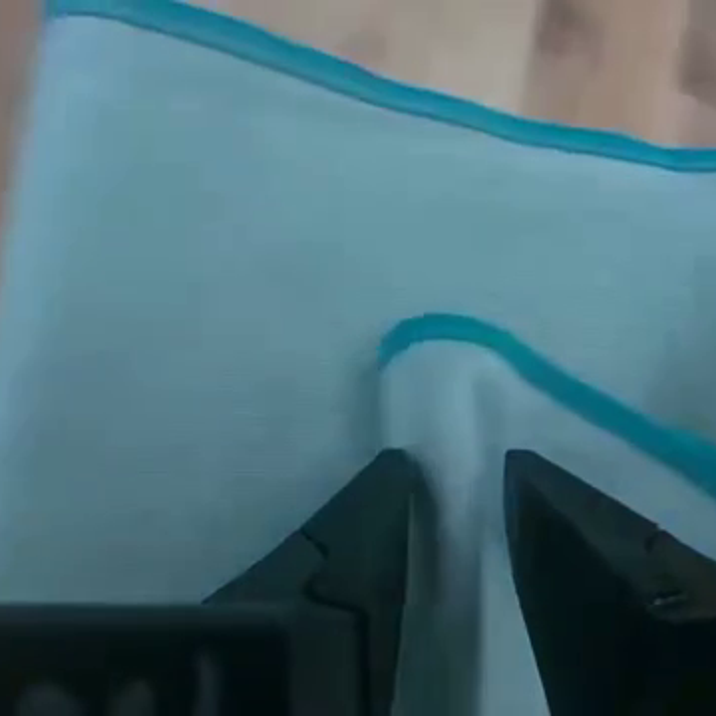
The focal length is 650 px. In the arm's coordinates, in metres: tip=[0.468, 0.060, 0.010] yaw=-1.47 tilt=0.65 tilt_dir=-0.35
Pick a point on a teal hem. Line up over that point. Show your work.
Teal hem: at (492, 120)
Where the gripper would land: (421, 476)
Error right in the picture ~ 0.018 m
Error up in the picture ~ 0.081 m
Picture right, in the arm's axes = (cos(yaw), sin(yaw)) = (cos(-1.47), sin(-1.47)) = (0.101, -0.995)
Picture up, in the arm's axes = (-sin(yaw), cos(yaw)) = (0.995, 0.101)
Move = error right * picture right + error up * picture up = 0.018 * (0.101, -0.995) + 0.081 * (0.995, 0.101) = (0.082, -0.010) m
Target = tip + move = (0.468, 0.060) + (0.082, -0.010) = (0.550, 0.050) m
Distance to move = sqrt(0.082**2 + (-0.010)**2) = 0.083 m
Lined up to begin with (within 0.02 m)? 0.083 >= 0.02, so no
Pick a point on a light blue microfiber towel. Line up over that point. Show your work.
Light blue microfiber towel: at (341, 267)
Where the gripper would land: (421, 476)
Error right in the picture ~ -0.016 m
Error up in the picture ~ 0.042 m
Picture right, in the arm's axes = (cos(yaw), sin(yaw)) = (cos(-1.47), sin(-1.47)) = (0.101, -0.995)
Picture up, in the arm's axes = (-sin(yaw), cos(yaw)) = (0.995, 0.101)
Move = error right * picture right + error up * picture up = -0.016 * (0.101, -0.995) + 0.042 * (0.995, 0.101) = (0.040, 0.020) m
Target = tip + move = (0.468, 0.060) + (0.040, 0.020) = (0.508, 0.080) m
Distance to move = sqrt(0.040**2 + 0.020**2) = 0.045 m
Lined up to begin with (within 0.02 m)? 0.045 >= 0.02, so no
